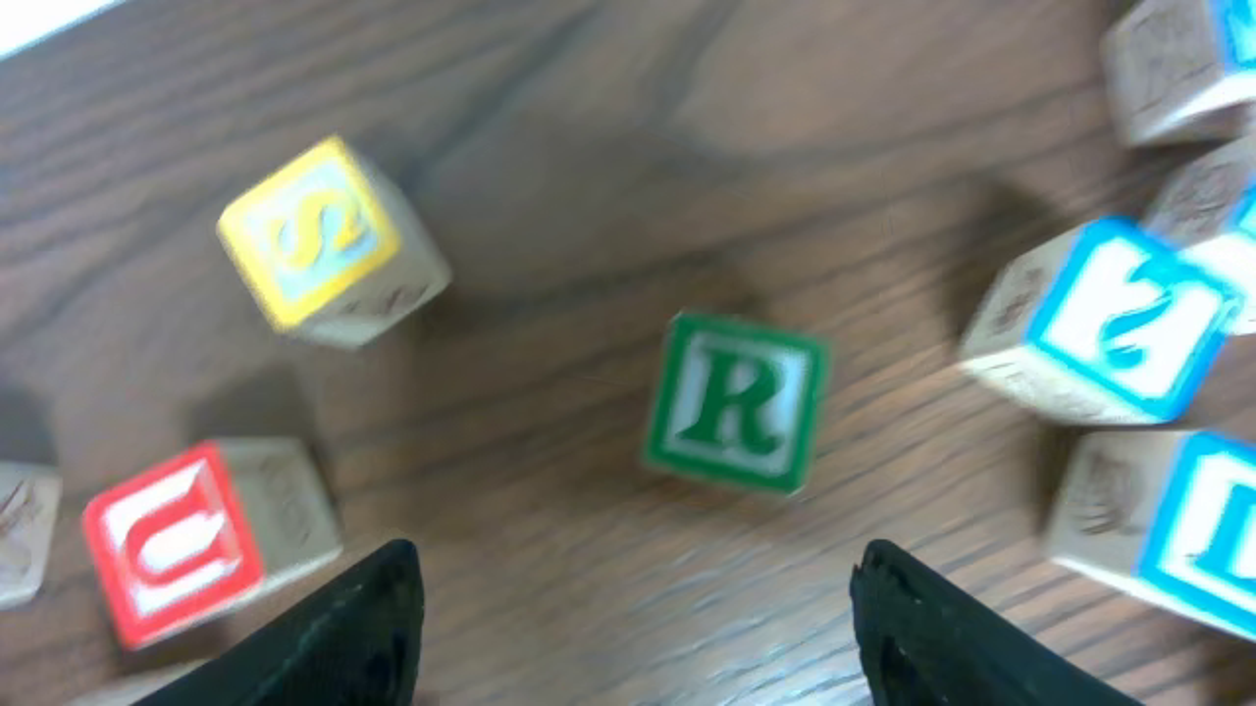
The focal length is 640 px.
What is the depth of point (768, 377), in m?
0.119
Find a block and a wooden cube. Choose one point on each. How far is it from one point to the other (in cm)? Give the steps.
Block: at (328, 246), depth: about 12.8 cm
Wooden cube: at (28, 481), depth: about 14.9 cm
Offset in the image plane: about 9.7 cm
Depth offset = 14.9 - 12.8 = 2.1 cm
Straight-line distance = sqrt(offset in the image plane^2 + depth offset^2) = sqrt(9.7^2 + 2.1^2) = 9.9 cm
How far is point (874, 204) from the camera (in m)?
0.153
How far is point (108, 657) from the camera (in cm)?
15.0
